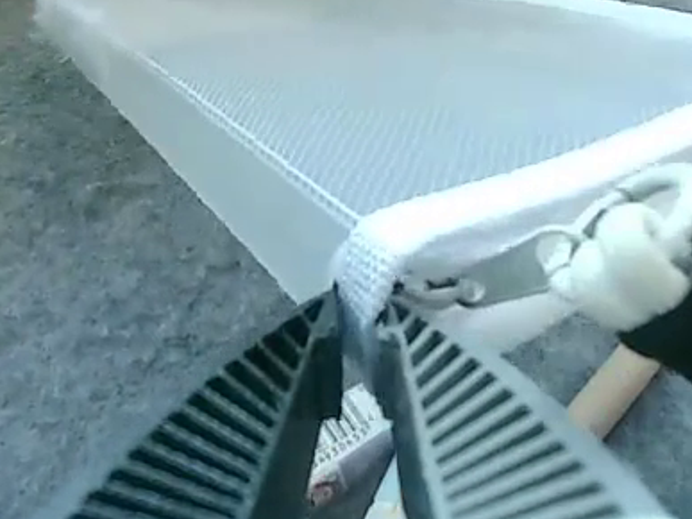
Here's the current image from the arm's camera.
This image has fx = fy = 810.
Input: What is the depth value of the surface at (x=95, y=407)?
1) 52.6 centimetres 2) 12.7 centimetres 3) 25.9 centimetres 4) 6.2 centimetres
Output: 3) 25.9 centimetres
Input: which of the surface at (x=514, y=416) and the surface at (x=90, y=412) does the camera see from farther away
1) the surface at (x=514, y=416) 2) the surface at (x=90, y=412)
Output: 2) the surface at (x=90, y=412)
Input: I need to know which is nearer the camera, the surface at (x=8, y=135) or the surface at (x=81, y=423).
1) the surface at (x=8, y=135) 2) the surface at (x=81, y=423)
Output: 2) the surface at (x=81, y=423)
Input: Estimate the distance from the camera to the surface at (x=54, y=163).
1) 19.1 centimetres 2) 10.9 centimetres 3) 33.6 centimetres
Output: 3) 33.6 centimetres
